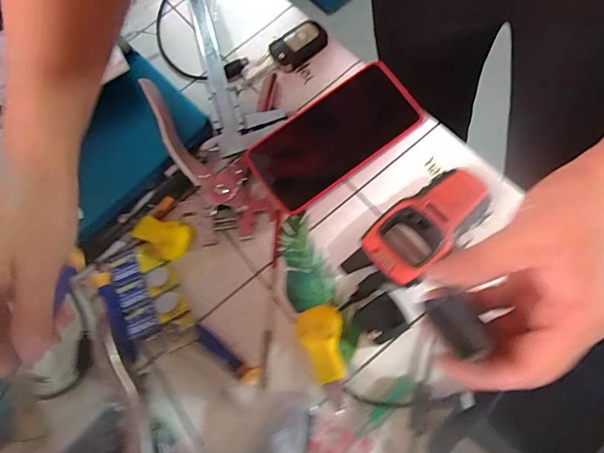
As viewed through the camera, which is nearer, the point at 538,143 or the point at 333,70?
the point at 333,70

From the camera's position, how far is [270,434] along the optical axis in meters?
0.303

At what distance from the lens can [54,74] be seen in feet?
0.791

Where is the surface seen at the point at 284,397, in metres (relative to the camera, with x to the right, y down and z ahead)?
(-0.013, 0.134, 0.314)

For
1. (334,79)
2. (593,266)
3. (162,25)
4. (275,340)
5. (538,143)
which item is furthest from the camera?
(538,143)

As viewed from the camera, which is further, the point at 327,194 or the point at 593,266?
the point at 327,194

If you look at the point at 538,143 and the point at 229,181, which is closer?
the point at 229,181

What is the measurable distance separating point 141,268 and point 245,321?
0.370 ft

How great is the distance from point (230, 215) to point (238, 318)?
9.4 cm

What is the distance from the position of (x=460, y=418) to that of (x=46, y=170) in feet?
1.020

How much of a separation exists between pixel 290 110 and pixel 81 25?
0.663 ft

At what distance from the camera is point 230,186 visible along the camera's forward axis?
37.5cm

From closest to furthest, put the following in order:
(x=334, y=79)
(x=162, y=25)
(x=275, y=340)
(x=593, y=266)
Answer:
(x=593, y=266) → (x=275, y=340) → (x=334, y=79) → (x=162, y=25)

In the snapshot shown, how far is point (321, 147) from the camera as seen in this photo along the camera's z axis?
2.055 feet

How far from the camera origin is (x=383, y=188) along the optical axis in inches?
14.65

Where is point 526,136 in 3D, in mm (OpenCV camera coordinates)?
(354, -141, 623)

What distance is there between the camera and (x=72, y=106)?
252mm

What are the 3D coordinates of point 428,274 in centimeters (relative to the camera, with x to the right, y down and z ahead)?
(6.3, 2.4, 19.9)

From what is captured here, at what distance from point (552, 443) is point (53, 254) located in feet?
1.104

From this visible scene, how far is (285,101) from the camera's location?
0.421 meters

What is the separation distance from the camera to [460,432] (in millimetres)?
273

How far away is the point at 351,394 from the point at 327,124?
428 mm

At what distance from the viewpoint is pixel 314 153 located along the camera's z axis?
0.629 m
